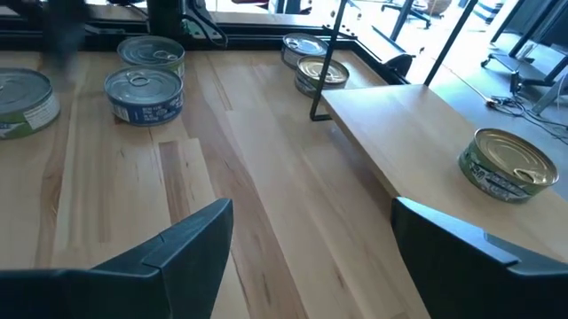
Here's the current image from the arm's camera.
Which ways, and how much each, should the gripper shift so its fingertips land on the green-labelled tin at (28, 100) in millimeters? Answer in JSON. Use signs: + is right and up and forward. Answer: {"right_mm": -276, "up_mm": 11, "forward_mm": 196}
